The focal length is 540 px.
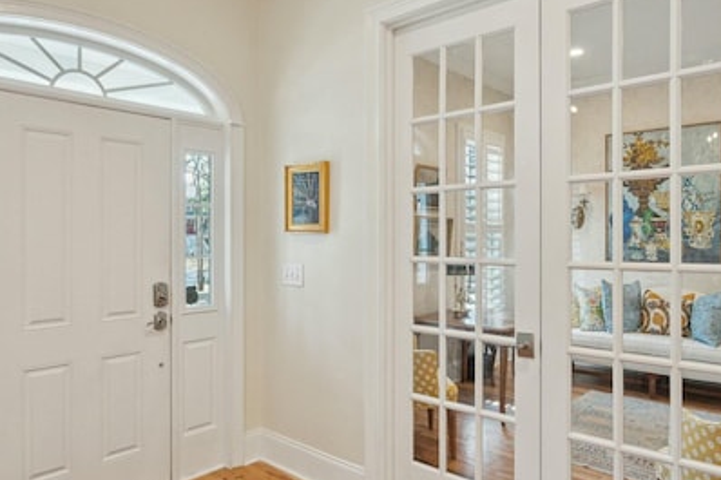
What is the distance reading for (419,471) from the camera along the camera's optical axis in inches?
106

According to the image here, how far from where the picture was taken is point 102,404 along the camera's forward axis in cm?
268

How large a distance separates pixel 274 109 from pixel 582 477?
2.44m

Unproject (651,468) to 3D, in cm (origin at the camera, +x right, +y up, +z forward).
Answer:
(107, -84, 208)

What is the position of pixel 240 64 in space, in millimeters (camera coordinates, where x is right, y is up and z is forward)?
(-733, 1063, 3234)

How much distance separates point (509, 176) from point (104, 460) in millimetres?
2389

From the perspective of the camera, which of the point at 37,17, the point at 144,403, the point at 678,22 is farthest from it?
the point at 144,403

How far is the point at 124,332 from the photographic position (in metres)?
2.76

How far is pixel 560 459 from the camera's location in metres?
2.22

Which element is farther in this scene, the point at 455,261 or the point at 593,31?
the point at 455,261

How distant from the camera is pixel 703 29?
192 cm

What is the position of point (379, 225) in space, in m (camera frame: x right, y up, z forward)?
(0.09, 0.07, 2.71)

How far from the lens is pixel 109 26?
260cm

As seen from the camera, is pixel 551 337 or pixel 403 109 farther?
pixel 403 109

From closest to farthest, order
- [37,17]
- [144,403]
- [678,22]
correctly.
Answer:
[678,22] → [37,17] → [144,403]

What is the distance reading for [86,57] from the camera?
2684mm

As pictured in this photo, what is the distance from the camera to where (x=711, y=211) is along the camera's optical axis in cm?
192

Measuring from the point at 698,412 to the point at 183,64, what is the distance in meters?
2.81

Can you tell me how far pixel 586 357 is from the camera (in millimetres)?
2171

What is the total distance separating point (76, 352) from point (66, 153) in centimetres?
96

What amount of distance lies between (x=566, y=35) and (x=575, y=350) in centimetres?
125

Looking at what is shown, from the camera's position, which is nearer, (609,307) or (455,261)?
(609,307)

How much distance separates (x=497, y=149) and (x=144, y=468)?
240cm
